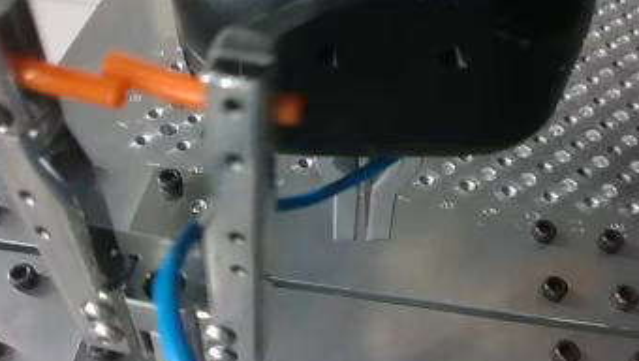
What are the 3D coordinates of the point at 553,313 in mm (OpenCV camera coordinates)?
(97, 55, 235)

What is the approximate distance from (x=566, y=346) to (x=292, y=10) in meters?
0.196

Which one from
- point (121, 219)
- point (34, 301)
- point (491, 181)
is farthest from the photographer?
point (491, 181)

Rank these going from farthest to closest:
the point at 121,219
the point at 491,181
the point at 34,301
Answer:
the point at 491,181 → the point at 121,219 → the point at 34,301

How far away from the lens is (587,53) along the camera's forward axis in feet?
1.186

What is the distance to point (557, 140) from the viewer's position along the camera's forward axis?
0.306m

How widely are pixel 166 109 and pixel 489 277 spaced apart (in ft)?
0.582

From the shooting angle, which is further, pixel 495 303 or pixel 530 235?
pixel 530 235

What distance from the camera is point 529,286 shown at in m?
0.243

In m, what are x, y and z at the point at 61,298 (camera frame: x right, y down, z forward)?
(-0.099, 0.045, 0.220)

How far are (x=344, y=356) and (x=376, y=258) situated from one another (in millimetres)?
48

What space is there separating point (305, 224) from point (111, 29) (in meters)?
0.177

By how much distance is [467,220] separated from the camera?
0.866ft

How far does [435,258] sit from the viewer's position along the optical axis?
0.248 m

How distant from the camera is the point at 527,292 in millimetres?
240

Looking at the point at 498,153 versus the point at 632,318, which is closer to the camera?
the point at 632,318

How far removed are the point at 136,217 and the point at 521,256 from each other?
16.9 cm

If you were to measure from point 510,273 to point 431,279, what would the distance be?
3.6 centimetres

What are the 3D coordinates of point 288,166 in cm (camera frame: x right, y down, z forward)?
(-1.5, -0.7, 27.8)

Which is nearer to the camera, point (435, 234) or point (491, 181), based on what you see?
point (435, 234)

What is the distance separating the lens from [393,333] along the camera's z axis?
0.222 meters

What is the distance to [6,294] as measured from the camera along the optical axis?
219mm

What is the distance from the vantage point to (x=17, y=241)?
233 mm
